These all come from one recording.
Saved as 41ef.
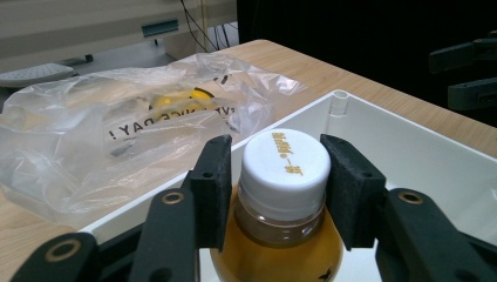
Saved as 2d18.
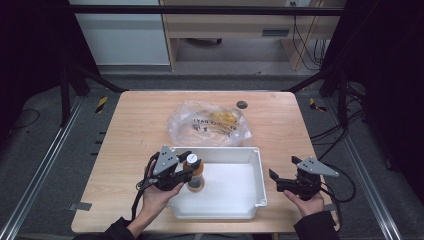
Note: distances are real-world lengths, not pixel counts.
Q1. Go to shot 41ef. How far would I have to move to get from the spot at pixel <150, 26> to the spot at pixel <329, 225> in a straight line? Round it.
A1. 154 centimetres

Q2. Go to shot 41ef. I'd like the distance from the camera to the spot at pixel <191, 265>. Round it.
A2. 5 centimetres

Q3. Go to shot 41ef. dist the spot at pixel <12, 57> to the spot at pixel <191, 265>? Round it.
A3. 148 centimetres

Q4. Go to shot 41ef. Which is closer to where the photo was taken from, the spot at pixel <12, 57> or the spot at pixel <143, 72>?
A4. the spot at pixel <143, 72>

